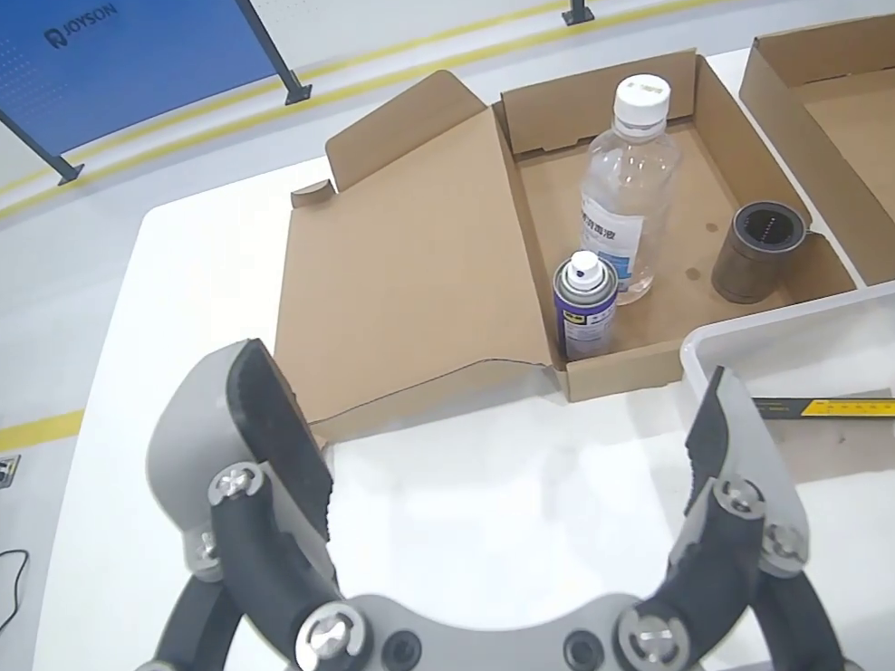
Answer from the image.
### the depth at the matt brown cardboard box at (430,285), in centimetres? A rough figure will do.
38

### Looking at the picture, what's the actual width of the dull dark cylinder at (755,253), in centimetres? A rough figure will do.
6

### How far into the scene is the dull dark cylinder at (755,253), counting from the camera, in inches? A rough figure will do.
12

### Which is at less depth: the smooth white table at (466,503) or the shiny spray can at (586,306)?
shiny spray can

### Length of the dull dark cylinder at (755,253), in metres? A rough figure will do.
0.08

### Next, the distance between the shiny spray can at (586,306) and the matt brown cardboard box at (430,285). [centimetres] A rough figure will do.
15

